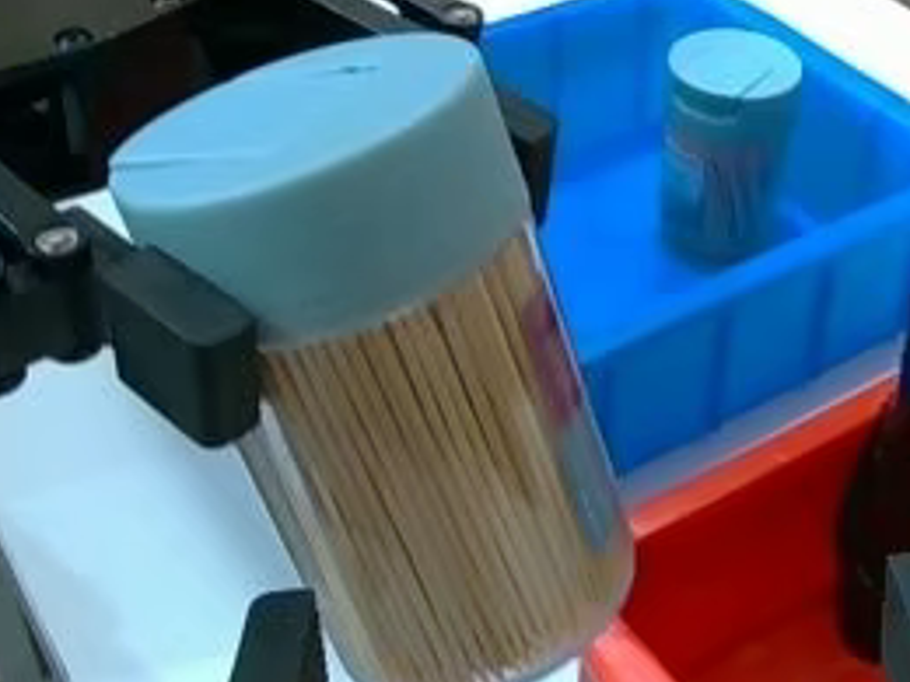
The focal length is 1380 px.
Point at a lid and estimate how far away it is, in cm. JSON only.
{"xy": [334, 183], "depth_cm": 15.3}
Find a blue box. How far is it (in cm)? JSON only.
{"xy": [684, 341], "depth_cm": 42.4}
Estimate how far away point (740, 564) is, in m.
0.372
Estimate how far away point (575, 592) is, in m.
0.185
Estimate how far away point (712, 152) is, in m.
0.495
